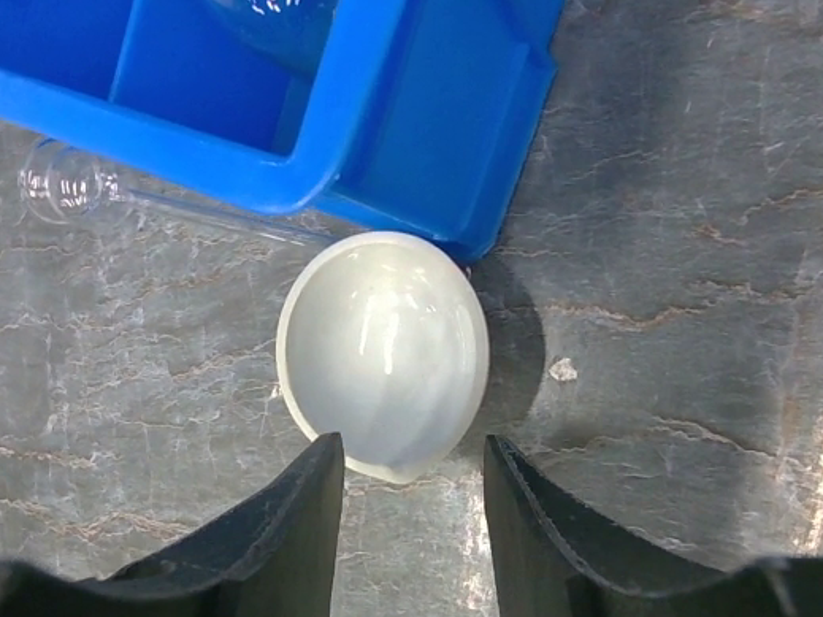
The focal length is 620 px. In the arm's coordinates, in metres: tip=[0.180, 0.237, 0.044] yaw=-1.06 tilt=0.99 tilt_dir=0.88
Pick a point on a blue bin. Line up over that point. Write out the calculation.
Blue bin: at (409, 132)
Spot straight below the gripper: (437, 444)
Gap right in the image: about 0.016 m (measured parallel to the ground, though from here the point appears left of the landing spot)
Gap up in the image: about 0.063 m
Image right, in the arm's axes = (cos(yaw), sin(yaw)) = (cos(-1.06), sin(-1.06)) = (0.489, -0.872)
Image up, in the arm's axes = (-sin(yaw), cos(yaw)) = (0.872, 0.489)
Move = gap right * image right + gap up * image up = 0.016 * (0.489, -0.872) + 0.063 * (0.872, 0.489) = (0.063, 0.017) m
Target = tip + move = (0.180, 0.237) + (0.063, 0.017) = (0.243, 0.254) m
Distance to move = sqrt(0.063^2 + 0.017^2) = 0.065 m
Lined up to begin with (within 0.02 m)? 0.065 >= 0.02, so no
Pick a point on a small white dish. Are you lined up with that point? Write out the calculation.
Small white dish: at (381, 329)
Spot straight below the gripper: (437, 444)
Gap right in the image: about -0.020 m
Gap up in the image: about 0.030 m
Image right, in the arm's axes = (cos(yaw), sin(yaw)) = (cos(-1.06), sin(-1.06)) = (0.489, -0.872)
Image up, in the arm's axes = (-sin(yaw), cos(yaw)) = (0.872, 0.489)
Move = gap right * image right + gap up * image up = -0.020 * (0.489, -0.872) + 0.030 * (0.872, 0.489) = (0.016, 0.032) m
Target = tip + move = (0.180, 0.237) + (0.016, 0.032) = (0.196, 0.269) m
Distance to move = sqrt(0.016^2 + 0.032^2) = 0.036 m
Lined up (within 0.02 m)? 0.036 >= 0.02, so no
